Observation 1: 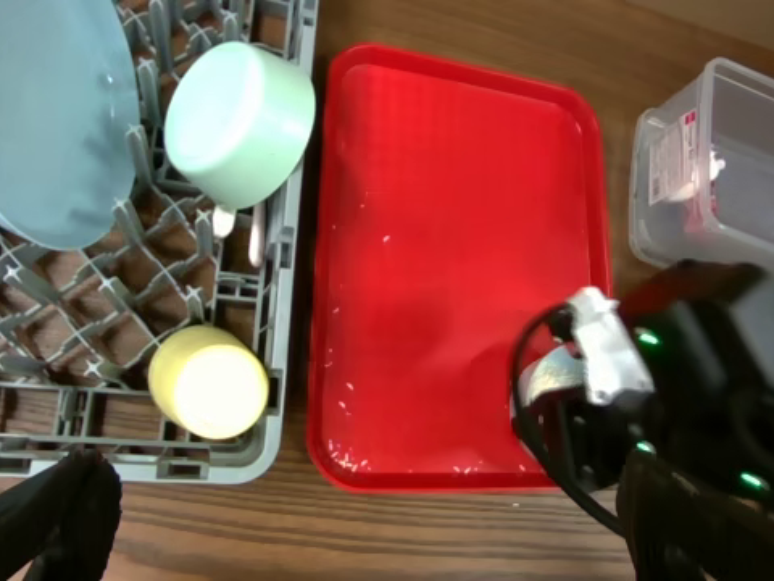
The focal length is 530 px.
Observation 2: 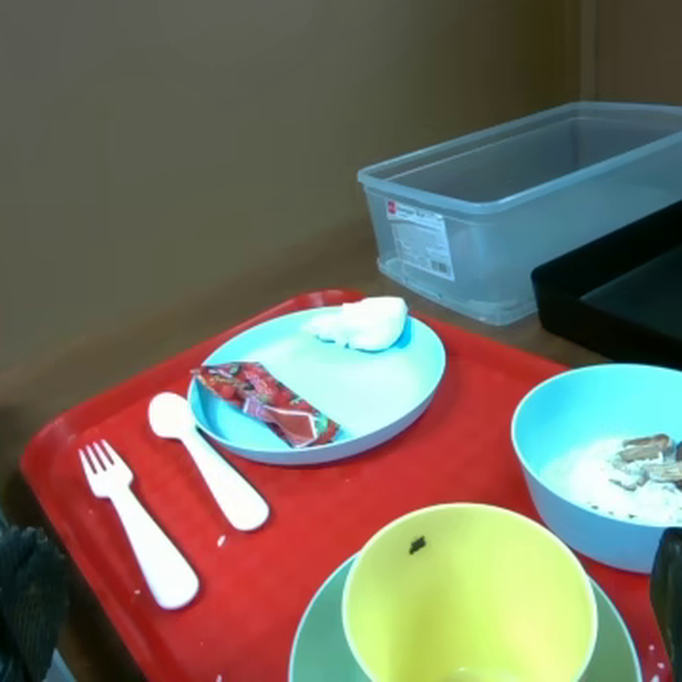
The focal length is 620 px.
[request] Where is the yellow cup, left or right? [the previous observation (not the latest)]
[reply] left
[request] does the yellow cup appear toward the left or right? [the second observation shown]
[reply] right
